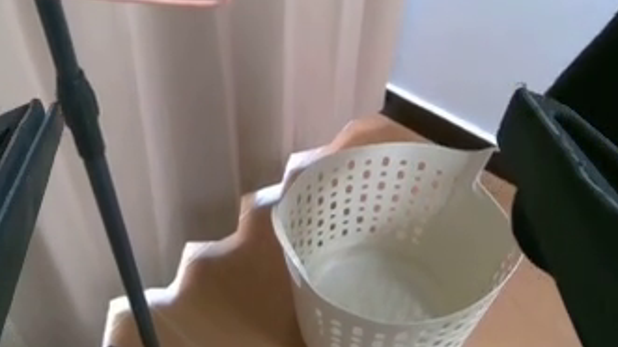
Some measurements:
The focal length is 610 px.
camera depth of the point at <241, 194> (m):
1.46
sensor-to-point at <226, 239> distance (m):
1.45
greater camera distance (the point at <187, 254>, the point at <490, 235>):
point at <187, 254>
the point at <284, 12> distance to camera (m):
1.14
